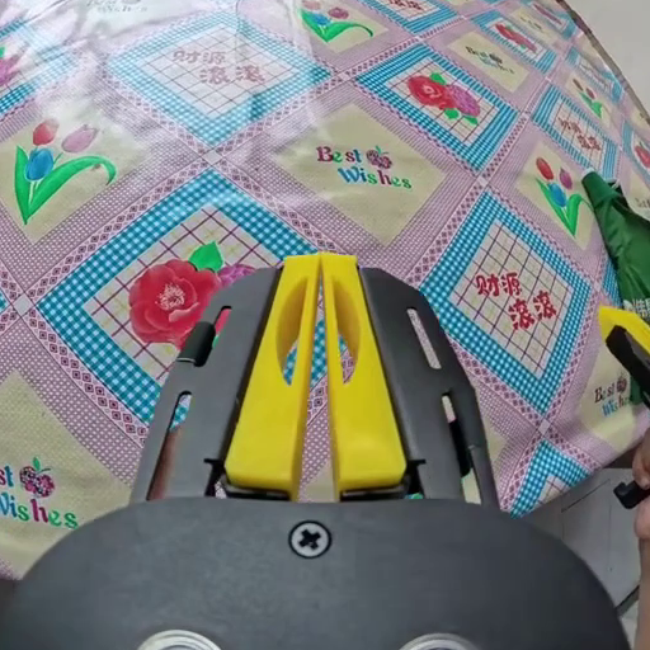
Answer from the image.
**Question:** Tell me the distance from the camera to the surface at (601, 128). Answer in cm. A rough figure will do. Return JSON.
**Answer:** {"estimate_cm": 71}

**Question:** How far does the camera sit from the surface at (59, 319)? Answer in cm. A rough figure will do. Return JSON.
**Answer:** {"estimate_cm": 31}

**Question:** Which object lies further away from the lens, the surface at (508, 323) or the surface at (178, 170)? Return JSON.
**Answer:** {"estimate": "surface at (508, 323)"}

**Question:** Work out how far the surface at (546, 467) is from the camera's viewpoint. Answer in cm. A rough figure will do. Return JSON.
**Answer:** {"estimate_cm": 44}

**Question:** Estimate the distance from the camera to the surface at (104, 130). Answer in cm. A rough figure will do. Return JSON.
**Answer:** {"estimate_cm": 37}

